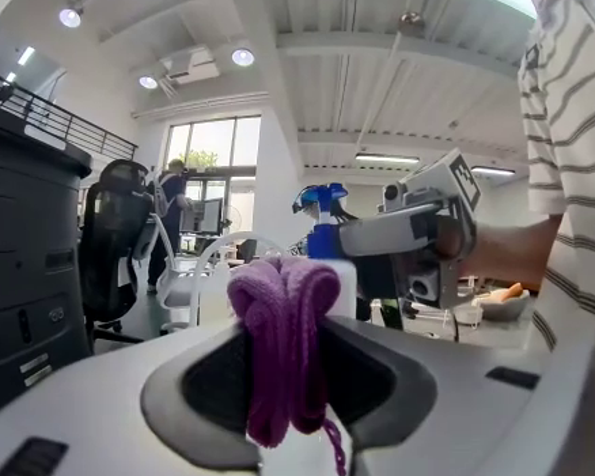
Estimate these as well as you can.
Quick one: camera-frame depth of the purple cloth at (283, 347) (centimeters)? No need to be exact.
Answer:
9 cm
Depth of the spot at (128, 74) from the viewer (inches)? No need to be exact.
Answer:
137 in
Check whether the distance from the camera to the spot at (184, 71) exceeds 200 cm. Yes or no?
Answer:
yes
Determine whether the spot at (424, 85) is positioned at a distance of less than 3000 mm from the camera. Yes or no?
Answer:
yes
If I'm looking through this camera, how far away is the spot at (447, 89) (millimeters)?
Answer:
1801 mm
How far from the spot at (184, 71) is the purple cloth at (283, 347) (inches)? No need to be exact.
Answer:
222 in
